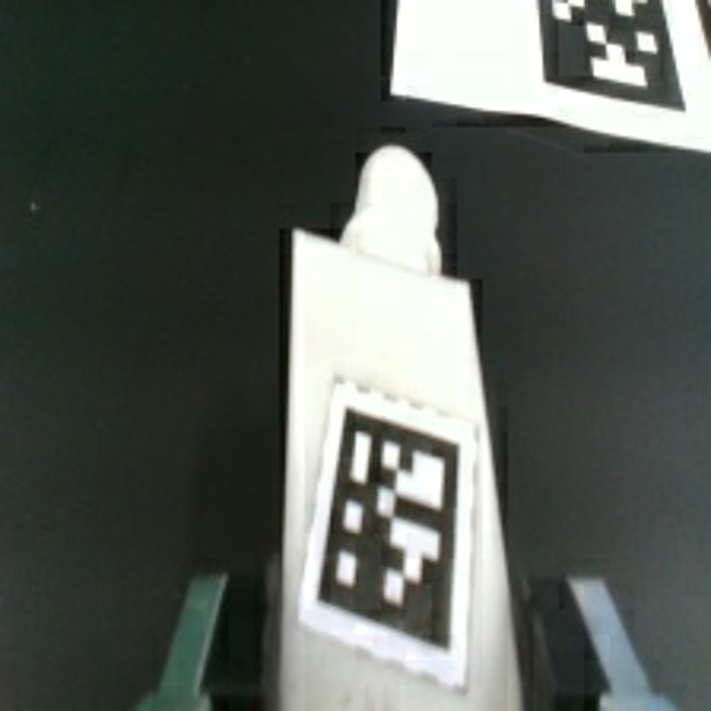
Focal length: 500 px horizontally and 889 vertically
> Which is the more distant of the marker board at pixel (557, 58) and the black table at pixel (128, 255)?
The marker board.
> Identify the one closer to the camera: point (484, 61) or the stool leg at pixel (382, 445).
The stool leg at pixel (382, 445).
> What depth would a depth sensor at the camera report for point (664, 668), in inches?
About 4.3 in.
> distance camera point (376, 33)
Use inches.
About 7.3 in.
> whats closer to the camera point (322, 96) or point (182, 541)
Point (182, 541).
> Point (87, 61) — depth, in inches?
About 6.8 in.
